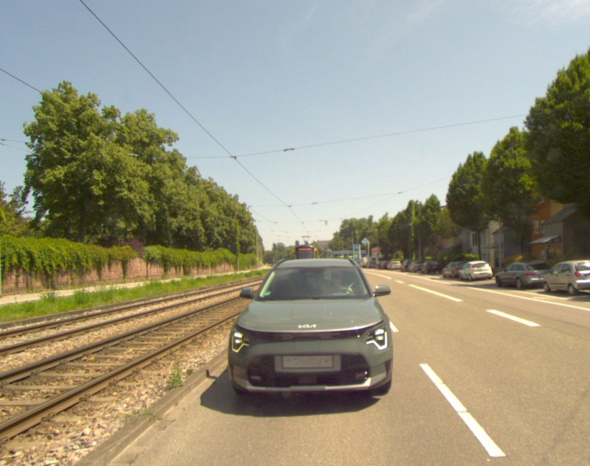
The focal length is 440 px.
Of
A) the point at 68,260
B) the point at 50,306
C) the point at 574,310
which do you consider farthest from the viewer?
the point at 68,260

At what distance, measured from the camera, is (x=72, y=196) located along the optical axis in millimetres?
35264

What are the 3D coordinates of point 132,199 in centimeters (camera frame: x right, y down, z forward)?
(-1211, -242, 3497)

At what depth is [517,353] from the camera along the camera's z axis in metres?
6.85

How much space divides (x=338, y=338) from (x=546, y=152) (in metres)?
25.4

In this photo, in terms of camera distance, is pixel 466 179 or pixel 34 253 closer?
pixel 34 253

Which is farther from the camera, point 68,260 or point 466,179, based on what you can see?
point 466,179

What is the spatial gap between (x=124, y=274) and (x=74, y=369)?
86.2 ft

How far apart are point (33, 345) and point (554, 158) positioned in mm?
25187

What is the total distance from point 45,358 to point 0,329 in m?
3.72

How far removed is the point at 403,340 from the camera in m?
8.51

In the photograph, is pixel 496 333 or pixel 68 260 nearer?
pixel 496 333

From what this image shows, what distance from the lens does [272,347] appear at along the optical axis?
13.8ft

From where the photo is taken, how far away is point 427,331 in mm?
9355

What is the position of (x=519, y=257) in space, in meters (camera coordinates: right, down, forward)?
(17.79, 1.91, 32.49)

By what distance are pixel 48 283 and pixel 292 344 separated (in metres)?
23.4

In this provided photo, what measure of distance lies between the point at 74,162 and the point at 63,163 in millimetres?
1200

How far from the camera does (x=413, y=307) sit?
1399cm

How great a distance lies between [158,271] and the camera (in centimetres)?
3929

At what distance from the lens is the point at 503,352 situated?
7.01 metres

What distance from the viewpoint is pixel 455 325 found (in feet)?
32.9

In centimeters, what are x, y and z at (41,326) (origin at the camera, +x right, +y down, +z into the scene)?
(-696, 265, 1277)

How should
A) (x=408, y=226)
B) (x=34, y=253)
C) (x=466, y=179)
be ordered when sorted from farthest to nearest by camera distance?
1. (x=408, y=226)
2. (x=466, y=179)
3. (x=34, y=253)
